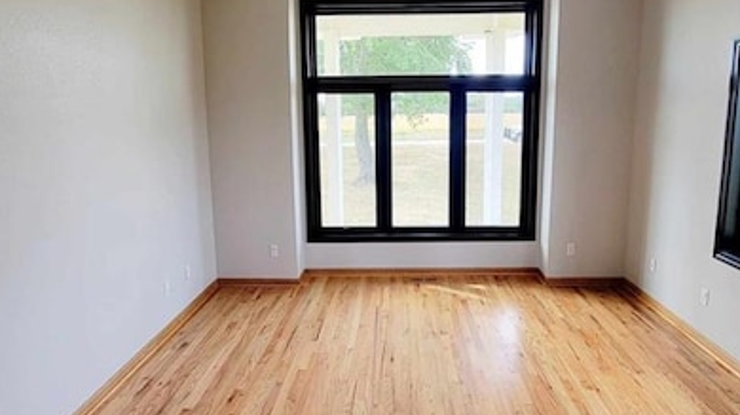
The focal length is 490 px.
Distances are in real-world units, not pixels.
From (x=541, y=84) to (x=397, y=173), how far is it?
4.83 ft

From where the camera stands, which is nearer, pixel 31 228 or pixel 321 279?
pixel 31 228

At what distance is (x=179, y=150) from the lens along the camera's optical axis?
11.9ft

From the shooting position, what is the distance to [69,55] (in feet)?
7.71

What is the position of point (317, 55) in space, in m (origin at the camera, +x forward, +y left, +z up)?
(4.25, 0.45, 1.35)

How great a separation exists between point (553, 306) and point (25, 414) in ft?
10.7

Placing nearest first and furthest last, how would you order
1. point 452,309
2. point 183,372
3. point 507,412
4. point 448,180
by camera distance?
point 507,412, point 183,372, point 452,309, point 448,180

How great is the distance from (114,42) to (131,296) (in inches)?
57.6

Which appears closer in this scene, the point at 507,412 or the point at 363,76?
the point at 507,412

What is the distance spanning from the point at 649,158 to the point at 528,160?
96cm

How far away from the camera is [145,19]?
3030mm

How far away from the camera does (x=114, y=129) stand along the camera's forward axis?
2737 mm

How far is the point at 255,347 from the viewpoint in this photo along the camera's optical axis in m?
3.21

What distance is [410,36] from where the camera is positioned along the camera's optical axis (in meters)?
4.17

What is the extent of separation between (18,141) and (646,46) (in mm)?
4052

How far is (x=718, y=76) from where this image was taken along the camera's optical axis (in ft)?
9.25

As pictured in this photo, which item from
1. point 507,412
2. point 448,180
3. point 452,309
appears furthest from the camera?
point 448,180

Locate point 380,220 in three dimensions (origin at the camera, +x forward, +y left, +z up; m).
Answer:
(4.51, -0.11, -0.11)

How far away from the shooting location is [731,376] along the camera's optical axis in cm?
270

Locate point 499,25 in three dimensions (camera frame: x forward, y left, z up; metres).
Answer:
(4.11, -1.14, 1.59)

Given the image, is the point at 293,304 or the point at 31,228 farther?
the point at 293,304

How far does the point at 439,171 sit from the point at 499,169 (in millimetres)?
546

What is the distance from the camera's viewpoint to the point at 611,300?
12.6 feet
